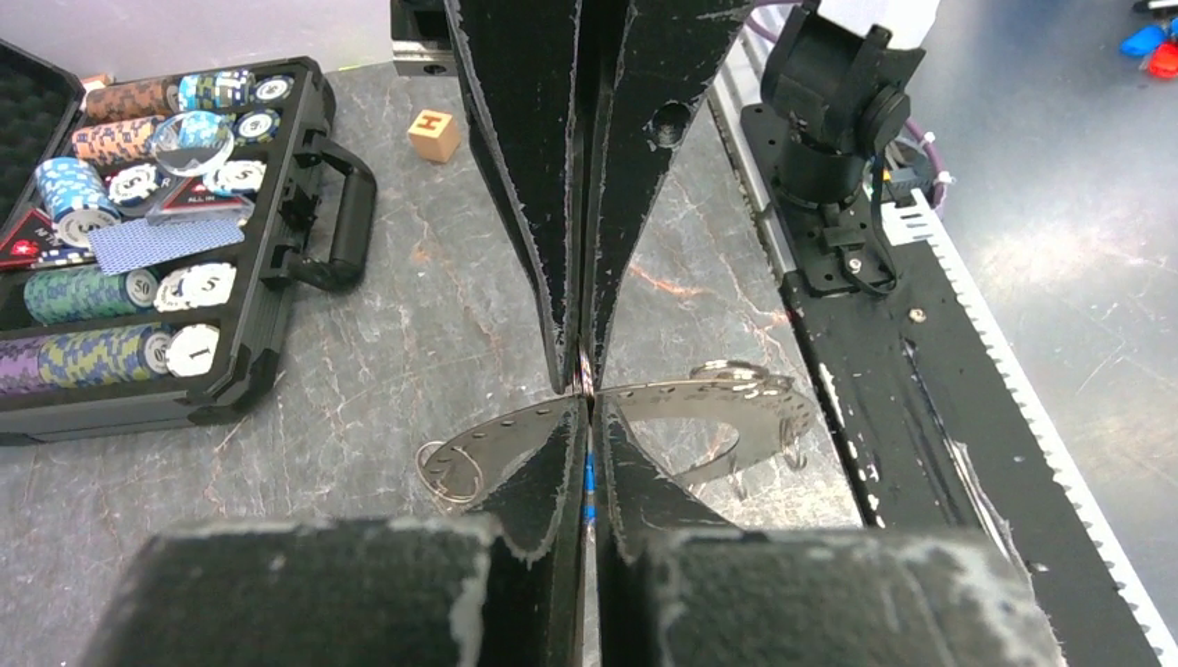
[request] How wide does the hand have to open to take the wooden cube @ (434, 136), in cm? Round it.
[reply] Approximately 4 cm
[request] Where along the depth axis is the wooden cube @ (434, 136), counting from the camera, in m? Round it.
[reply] Approximately 0.51 m
